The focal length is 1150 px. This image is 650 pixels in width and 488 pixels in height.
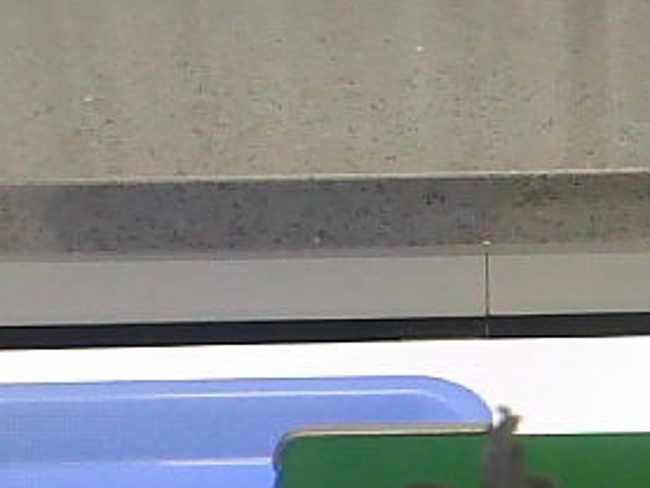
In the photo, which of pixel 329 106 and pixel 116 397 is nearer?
pixel 116 397

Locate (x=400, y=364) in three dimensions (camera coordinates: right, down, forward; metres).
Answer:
(0.038, 0.062, 0.585)

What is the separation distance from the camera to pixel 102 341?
0.628 m

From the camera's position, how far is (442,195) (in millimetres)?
566

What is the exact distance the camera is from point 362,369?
1.912ft

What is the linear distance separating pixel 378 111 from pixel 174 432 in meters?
0.223

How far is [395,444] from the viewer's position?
41.5 centimetres

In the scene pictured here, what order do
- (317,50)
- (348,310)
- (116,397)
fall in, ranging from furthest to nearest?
(317,50) > (348,310) > (116,397)

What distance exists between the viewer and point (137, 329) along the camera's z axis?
62.4 centimetres

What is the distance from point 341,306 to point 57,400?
15.3 cm

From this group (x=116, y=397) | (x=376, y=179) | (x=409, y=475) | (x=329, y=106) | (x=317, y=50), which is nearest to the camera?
(x=409, y=475)

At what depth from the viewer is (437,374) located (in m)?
0.575

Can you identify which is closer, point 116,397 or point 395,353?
point 116,397

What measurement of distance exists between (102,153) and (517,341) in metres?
0.235

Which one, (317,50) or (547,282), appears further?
(317,50)

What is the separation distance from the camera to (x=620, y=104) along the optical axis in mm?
628

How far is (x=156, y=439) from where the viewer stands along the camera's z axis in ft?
1.714

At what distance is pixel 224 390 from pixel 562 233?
18.5cm

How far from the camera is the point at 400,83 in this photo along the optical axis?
68.3 centimetres

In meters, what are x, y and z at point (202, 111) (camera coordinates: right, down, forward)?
(-0.067, -0.074, 0.662)

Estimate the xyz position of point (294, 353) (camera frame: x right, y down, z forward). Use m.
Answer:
(-0.016, 0.057, 0.601)

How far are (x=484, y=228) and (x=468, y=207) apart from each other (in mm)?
15
